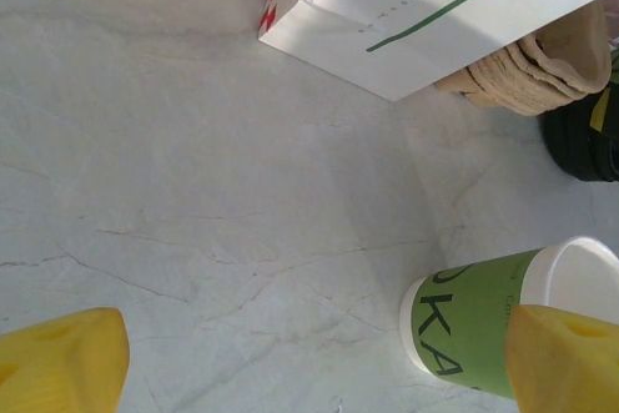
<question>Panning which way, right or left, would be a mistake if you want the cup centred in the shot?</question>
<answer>Left.</answer>
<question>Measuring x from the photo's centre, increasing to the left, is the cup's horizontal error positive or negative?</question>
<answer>Negative.</answer>
